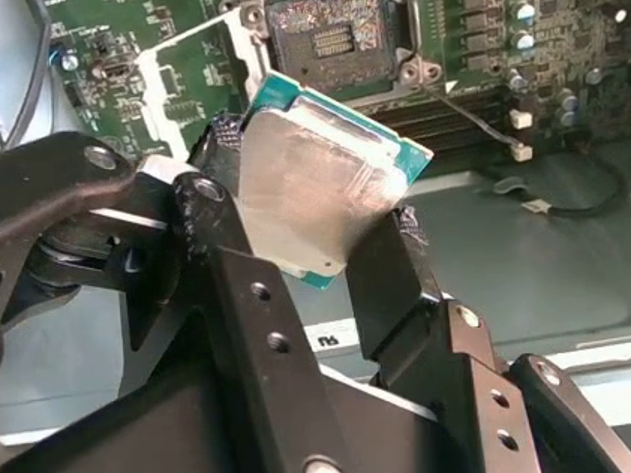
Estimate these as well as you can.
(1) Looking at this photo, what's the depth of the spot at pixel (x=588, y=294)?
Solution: 10.3 inches, roughly.
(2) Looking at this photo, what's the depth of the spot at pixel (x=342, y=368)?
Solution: 9.9 inches, roughly.
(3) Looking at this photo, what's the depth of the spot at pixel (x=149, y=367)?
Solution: 3.8 inches, roughly.
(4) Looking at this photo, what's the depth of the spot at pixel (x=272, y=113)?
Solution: 5.3 inches, roughly.
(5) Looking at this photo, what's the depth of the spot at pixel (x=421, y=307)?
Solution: 5.0 inches, roughly.
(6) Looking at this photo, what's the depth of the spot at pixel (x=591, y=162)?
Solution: 13.0 inches, roughly.
